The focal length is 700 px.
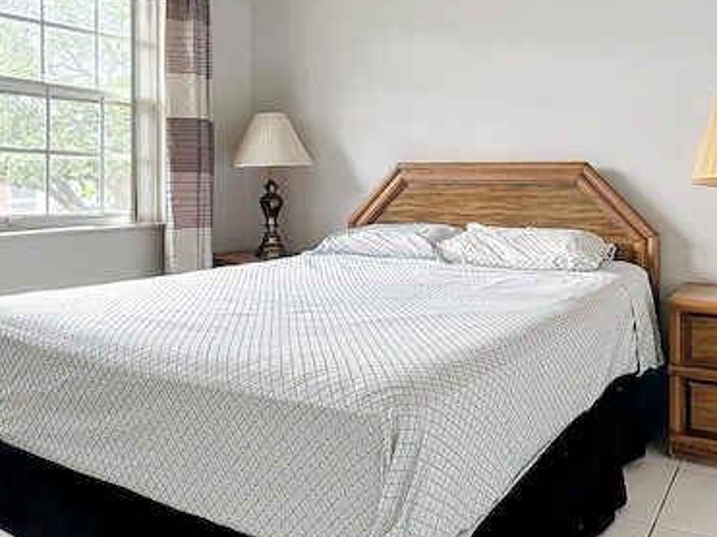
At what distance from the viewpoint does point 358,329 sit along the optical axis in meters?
1.75

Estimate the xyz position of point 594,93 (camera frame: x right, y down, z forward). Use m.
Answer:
(1.05, -0.77, 2.98)

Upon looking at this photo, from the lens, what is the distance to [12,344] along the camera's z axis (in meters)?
1.87

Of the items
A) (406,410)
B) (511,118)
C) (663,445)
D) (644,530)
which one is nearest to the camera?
(406,410)

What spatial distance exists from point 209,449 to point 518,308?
0.93 m

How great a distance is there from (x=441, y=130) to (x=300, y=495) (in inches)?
97.3

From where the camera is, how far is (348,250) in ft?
10.4

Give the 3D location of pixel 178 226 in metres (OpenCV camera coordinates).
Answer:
(-0.89, -0.22, 3.61)

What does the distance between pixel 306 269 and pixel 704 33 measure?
189 cm

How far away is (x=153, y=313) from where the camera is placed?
6.37 ft

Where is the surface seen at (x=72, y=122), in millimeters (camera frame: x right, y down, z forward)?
(-1332, -690, 3356)

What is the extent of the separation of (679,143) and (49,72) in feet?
9.15

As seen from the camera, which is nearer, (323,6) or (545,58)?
(545,58)

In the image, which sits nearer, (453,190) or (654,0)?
(654,0)

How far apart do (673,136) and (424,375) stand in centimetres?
205

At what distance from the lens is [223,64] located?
13.0ft

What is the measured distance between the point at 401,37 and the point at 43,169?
1.81 metres

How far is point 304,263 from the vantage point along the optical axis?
296cm

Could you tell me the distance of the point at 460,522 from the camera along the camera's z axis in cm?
128

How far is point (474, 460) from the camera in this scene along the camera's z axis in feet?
4.35

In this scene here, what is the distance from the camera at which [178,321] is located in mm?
1847

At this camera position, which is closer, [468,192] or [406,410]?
[406,410]

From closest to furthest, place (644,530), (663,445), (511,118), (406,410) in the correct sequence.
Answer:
(406,410) < (644,530) < (663,445) < (511,118)
